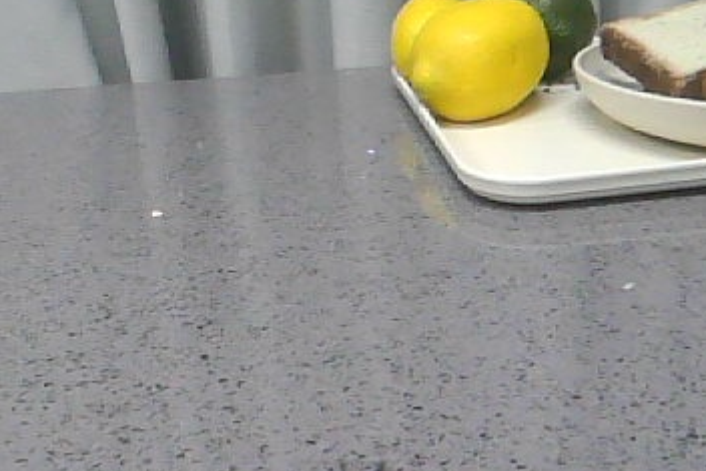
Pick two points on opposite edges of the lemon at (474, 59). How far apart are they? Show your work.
Real size ≈ 7.5 cm
Opposite edges: (412, 59), (548, 59)
Apparent size = 548 − 412 = 136 px
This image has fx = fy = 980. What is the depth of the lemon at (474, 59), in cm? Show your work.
Depth = focal length × real size / apparent size = 980 × 7.5 / 136 = 54.0 cm
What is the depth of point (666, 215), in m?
0.40
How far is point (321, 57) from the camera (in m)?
0.72
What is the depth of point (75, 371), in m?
0.31
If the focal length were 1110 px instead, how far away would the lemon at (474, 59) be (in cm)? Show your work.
Depth = focal length × real size / apparent size = 1110 × 7.5 / 136 = 61.2 cm
